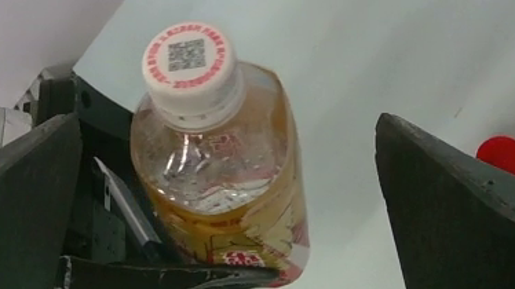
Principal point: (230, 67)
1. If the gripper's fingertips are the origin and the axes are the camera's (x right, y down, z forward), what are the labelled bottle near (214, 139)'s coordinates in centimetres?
-0.4, 0.8, 3.5
